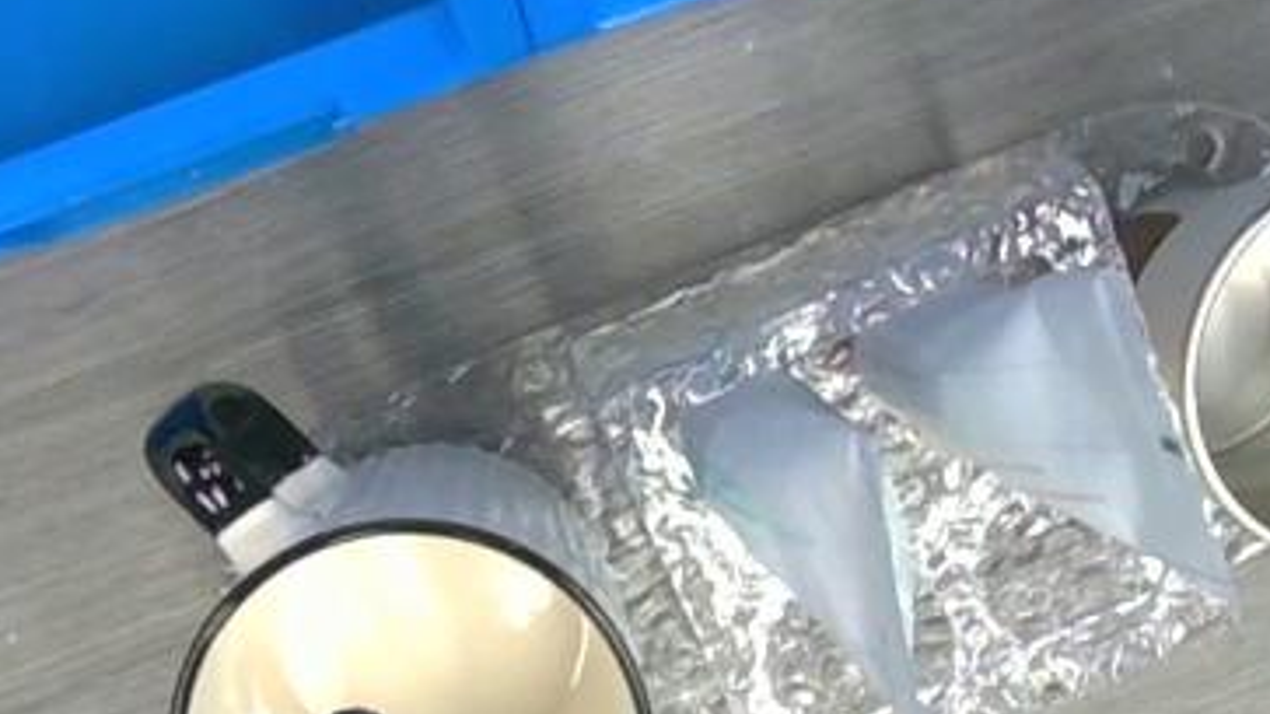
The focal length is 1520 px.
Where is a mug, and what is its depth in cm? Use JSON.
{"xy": [421, 596], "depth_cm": 35.4}
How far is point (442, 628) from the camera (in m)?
0.359
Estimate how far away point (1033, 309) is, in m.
0.228
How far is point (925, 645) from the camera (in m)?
0.295
